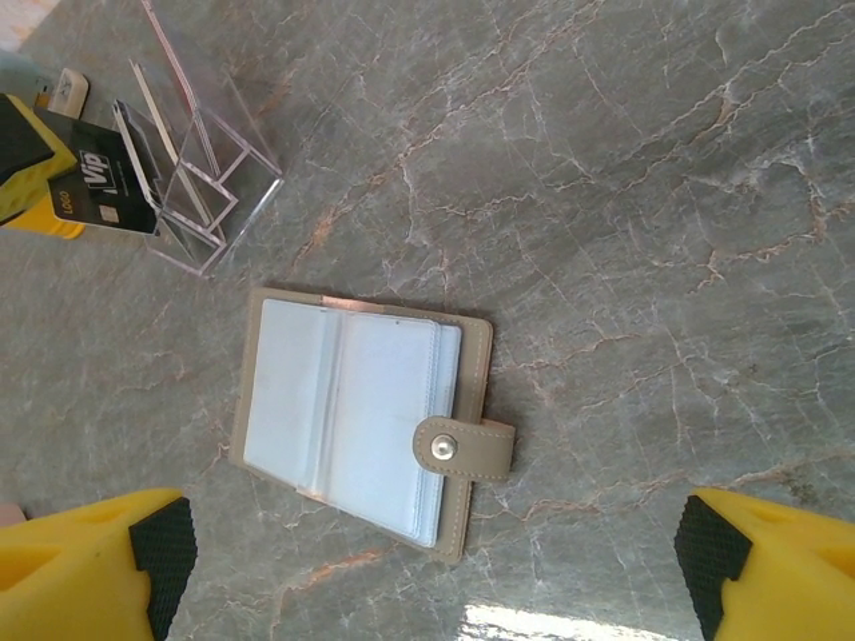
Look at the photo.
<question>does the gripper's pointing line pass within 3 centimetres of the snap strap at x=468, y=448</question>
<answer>no</answer>
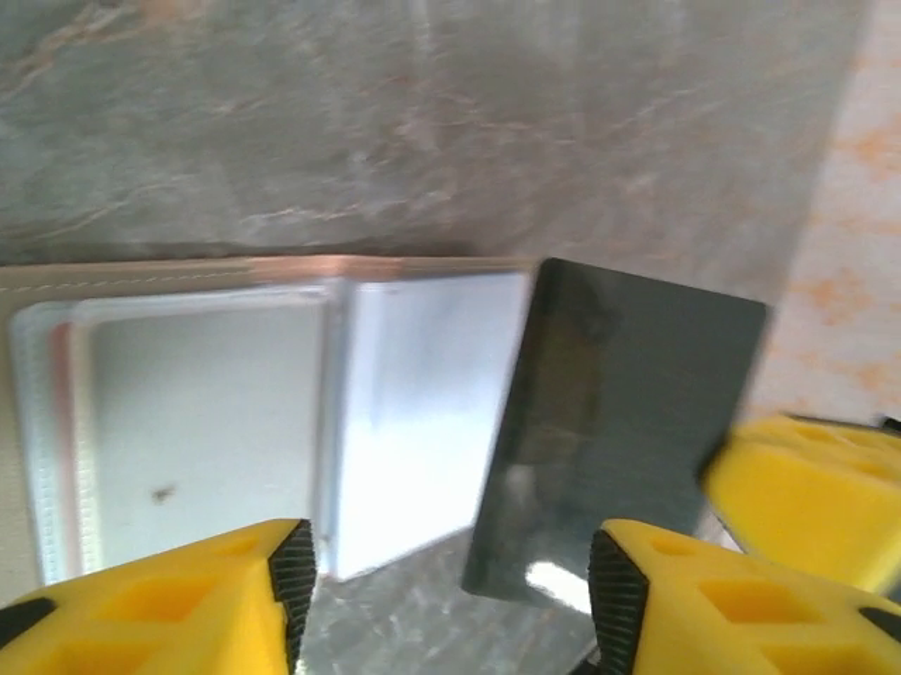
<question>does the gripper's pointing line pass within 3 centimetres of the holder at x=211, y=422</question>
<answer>no</answer>
